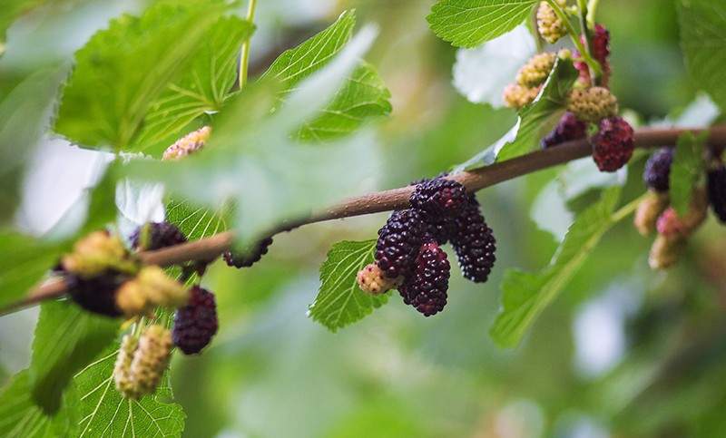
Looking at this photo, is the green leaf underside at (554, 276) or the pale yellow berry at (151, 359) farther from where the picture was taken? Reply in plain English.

I think the green leaf underside.

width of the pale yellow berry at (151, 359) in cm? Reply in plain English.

My estimate is 0.8 cm.

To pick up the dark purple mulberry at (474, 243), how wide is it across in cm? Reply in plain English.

About 1.1 cm, judging by the image.

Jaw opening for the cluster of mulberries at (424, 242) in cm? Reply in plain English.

Something like 3.3 cm.

